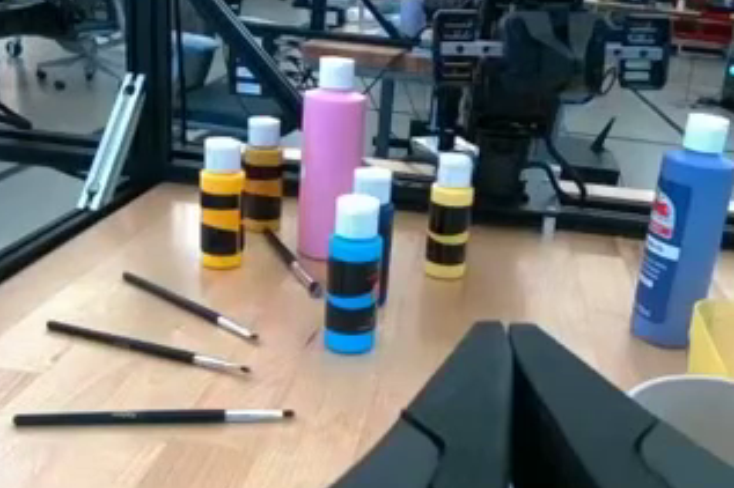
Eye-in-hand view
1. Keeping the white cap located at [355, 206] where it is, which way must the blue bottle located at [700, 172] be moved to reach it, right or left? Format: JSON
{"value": "left"}
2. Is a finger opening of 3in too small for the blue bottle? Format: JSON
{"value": false}
